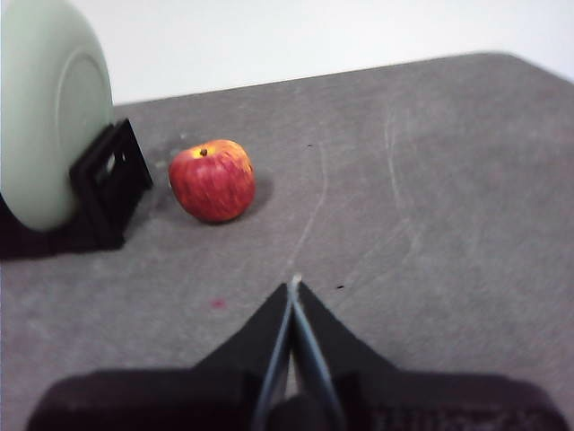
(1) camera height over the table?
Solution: 211 mm.
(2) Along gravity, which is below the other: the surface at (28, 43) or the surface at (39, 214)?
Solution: The surface at (39, 214).
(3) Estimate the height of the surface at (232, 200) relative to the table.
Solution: 28 mm.
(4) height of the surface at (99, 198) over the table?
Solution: 50 mm.
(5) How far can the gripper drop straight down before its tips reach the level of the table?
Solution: 114 mm.
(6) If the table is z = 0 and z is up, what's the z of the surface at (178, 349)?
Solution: 0 mm.
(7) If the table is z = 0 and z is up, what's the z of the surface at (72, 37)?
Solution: 166 mm.
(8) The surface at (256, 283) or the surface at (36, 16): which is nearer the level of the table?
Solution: The surface at (256, 283).
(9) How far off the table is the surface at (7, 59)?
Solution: 169 mm.
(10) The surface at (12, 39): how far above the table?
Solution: 179 mm.
